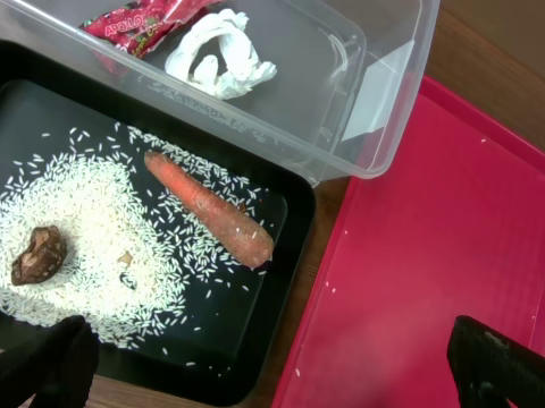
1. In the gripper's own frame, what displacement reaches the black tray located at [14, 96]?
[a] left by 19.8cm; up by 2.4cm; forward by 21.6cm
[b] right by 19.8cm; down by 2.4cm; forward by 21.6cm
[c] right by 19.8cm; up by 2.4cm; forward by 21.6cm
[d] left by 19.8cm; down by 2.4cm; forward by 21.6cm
a
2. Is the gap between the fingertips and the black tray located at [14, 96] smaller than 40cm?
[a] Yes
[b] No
a
